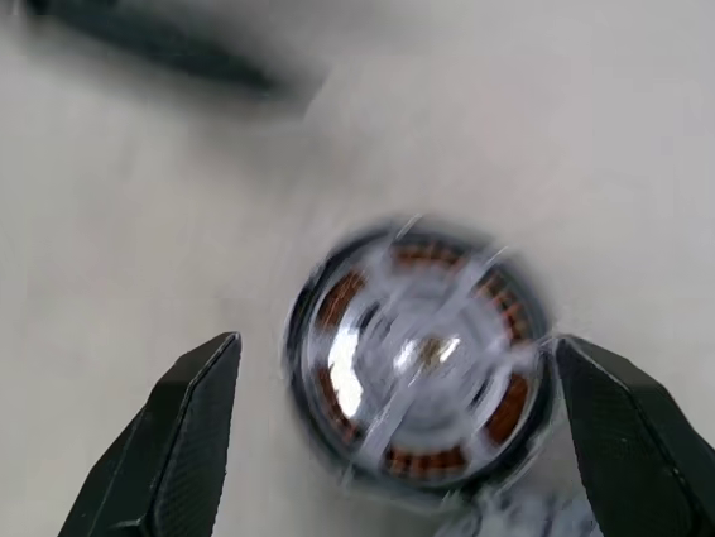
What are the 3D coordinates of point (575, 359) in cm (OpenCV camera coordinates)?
(4.2, 1.8, 9.7)

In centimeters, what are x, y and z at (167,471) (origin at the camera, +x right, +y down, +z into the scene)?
(-2.6, 2.7, 6.5)

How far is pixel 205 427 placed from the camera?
0.079m

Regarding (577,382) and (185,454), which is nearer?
(185,454)

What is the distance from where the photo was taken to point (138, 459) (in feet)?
0.216

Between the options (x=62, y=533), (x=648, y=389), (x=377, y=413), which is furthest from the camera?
(x=377, y=413)

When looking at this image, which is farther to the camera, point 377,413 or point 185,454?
point 377,413

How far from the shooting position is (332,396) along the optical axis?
137mm

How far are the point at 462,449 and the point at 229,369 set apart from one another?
7.1cm

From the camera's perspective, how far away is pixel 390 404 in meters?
0.137

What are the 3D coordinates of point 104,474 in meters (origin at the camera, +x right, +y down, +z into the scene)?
(-0.034, 0.027, 0.064)

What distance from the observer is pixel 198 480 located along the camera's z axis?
74 millimetres

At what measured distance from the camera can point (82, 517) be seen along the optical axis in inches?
2.34

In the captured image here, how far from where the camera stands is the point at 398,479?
129 mm

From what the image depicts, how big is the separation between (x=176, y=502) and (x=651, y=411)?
2.76 inches

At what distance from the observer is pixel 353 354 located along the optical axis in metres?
0.142

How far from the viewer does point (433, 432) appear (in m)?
0.134

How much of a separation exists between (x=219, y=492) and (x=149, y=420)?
2.2 cm

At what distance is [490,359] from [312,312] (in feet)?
0.174

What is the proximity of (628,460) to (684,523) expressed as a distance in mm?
12

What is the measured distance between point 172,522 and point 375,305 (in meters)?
0.092

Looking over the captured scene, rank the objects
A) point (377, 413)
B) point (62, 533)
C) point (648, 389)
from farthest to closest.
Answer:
point (377, 413) > point (648, 389) > point (62, 533)

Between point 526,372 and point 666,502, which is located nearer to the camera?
point 666,502
